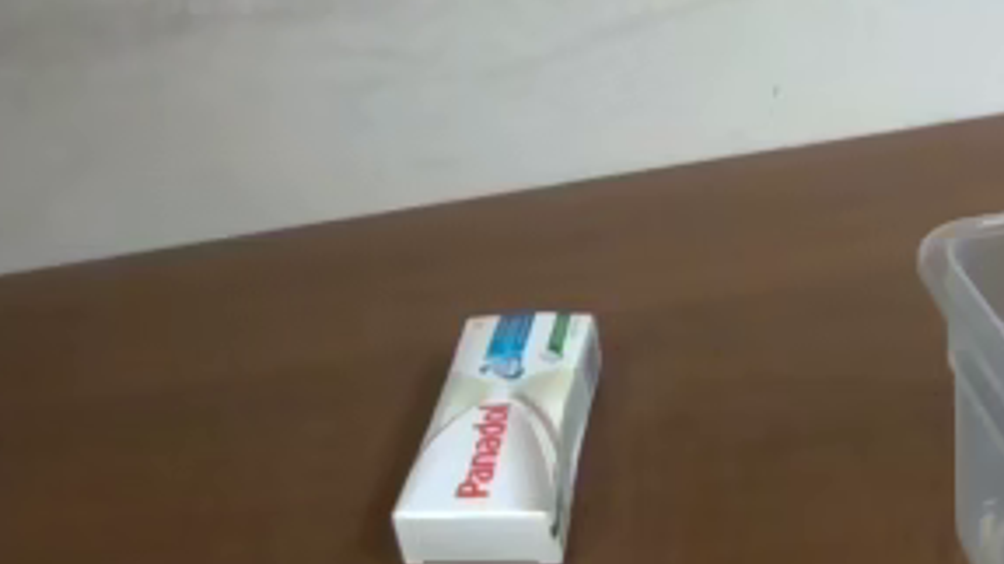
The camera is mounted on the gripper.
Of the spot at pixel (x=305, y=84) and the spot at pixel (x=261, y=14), the spot at pixel (x=261, y=14) is higher.
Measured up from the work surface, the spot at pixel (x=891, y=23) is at 60 mm.
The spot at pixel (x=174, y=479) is 0 mm above the work surface.
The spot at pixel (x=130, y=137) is 64 mm above the work surface.
